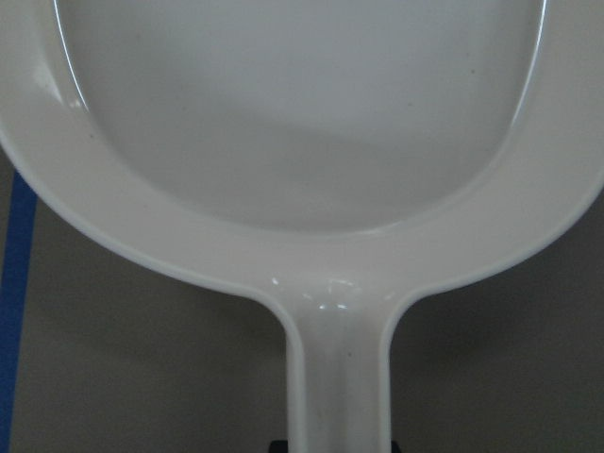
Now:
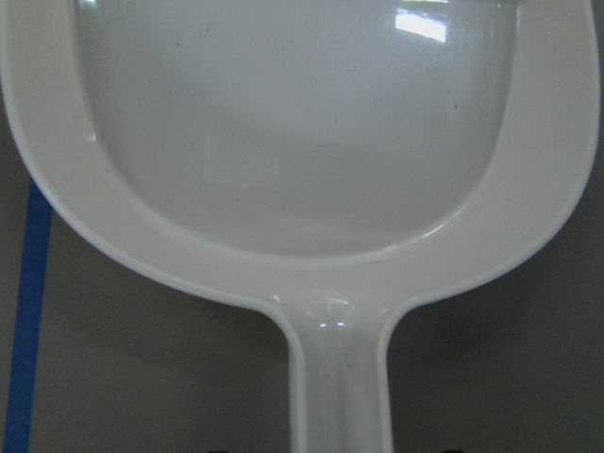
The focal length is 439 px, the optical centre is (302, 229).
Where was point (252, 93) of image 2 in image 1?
out of view
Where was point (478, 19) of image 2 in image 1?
out of view
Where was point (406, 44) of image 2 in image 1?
out of view
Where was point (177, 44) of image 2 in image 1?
out of view
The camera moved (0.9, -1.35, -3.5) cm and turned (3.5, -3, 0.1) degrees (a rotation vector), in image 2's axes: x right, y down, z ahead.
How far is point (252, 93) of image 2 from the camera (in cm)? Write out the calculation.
Same point in image 1: out of view, so can't triangulate
Depth by eye ≈ 18.8 cm
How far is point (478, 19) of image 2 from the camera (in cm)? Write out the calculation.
Same point in image 1: out of view, so can't triangulate
Depth by eye ≈ 20.1 cm
